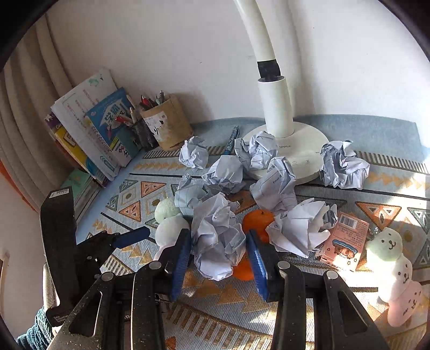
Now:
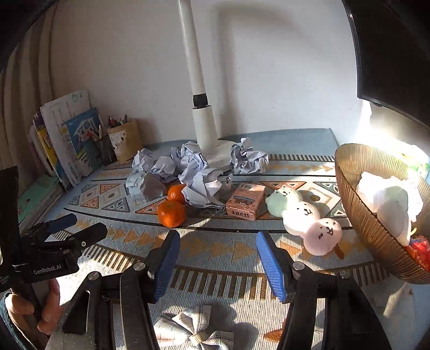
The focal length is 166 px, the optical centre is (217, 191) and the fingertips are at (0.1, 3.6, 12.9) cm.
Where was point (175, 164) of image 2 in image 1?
[242, 166]
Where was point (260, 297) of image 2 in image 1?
out of view
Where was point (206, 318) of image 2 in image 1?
out of view
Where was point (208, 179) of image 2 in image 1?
[314, 226]
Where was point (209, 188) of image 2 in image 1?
[312, 238]
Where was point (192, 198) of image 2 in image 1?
[281, 244]
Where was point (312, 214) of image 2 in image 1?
[408, 279]
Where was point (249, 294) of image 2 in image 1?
out of view
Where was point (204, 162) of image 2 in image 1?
[289, 172]
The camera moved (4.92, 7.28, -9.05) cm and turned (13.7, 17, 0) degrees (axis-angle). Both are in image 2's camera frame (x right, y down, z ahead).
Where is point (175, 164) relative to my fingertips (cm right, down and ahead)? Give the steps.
Match in image 1: (242, 166)
Lens distortion: small
Without the rotation = (242, 166) rotated by (-13.7, -17, 0) degrees = (192, 206)
Disparity in y = 206 - 164 = 42 px
Pixels from centre = 206 - 191 = 15 px
Depth = (focal length * move down - pixels from centre * move ahead) / disparity = (166 * 7.28 - 15 * (-9.05)) / 42 = (1208.48 - (-135.75)) / 42 = 1344.23 / 42 = 32.0 cm
Right of the camera = (x - centre x) * depth / focal length = (175 - 217) * 32.0 / 166 = -8.1 cm
Down from the camera = (y - centre y) * depth / focal length = (164 - 191) * 32.0 / 166 = -5.2 cm
From the fingertips = (right, down, depth) - fingertips = (-8.1, -5.2, 32.0) - (0.1, 3.6, 12.9) = (-8.2, -8.8, 19.1) cm
Is that point where the fingertips would close? no
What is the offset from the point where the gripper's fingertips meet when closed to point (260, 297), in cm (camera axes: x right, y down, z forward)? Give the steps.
Match in image 1: out of view, so can't triangulate
Depth: about 13.4 cm
Right of the camera: about 4.2 cm
Down from the camera: about 10.3 cm
From the fingertips = (right, down, depth) - fingertips = (4.2, 10.3, 13.4) - (0.1, 3.6, 12.9) = (4.1, 6.7, 0.5) cm
Is that point where the fingertips would close? no
